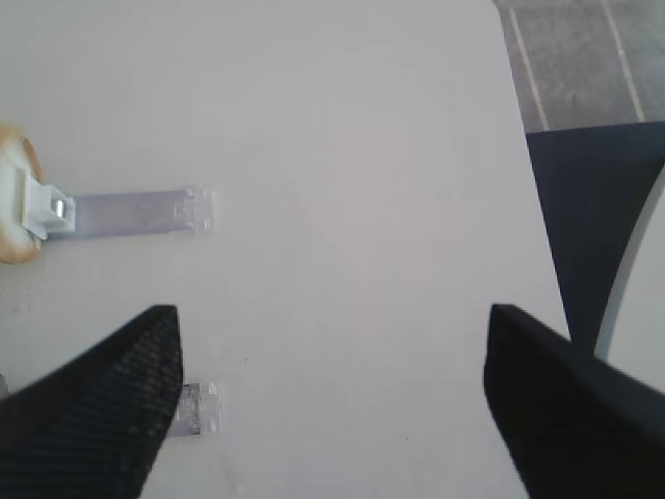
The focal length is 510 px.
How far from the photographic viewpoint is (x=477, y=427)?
37.9cm

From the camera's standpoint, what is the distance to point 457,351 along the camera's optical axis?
393 mm

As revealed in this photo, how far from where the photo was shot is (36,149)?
1.316 feet

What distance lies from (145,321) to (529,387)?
0.08m

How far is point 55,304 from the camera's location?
1.219ft

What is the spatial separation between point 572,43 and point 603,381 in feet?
5.20

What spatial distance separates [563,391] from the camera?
87 millimetres

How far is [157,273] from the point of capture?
1.262ft

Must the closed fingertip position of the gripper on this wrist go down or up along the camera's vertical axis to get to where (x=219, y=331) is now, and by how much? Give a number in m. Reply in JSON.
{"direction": "down", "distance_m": 0.048}

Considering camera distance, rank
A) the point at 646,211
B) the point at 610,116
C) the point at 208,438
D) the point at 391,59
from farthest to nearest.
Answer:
the point at 610,116, the point at 646,211, the point at 391,59, the point at 208,438

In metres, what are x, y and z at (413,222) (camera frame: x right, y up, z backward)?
(0.064, 0.009, -0.417)

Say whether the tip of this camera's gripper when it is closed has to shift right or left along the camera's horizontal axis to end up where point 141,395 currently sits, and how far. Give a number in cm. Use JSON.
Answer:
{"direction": "left", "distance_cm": 3.7}

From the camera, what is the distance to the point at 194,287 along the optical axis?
1.263 feet

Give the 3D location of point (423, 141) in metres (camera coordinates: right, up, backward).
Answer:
(0.076, 0.079, -0.438)

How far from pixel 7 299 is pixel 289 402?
216 mm

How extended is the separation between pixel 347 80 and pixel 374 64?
30 millimetres

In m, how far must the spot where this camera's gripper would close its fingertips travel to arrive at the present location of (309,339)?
0.27

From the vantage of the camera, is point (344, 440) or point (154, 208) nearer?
point (344, 440)

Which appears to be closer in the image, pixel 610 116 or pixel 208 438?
pixel 208 438

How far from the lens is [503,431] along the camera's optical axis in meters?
0.11

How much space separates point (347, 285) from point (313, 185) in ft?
0.29

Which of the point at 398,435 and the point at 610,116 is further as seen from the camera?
the point at 610,116

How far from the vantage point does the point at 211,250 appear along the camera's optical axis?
39.4cm

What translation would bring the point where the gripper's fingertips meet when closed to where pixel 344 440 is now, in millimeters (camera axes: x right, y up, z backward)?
(7, -124, -244)

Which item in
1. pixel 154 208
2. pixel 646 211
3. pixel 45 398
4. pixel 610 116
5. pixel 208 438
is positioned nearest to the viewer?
pixel 45 398

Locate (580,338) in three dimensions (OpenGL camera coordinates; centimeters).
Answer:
(23.1, -9.9, -48.3)

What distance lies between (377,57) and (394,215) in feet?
0.49
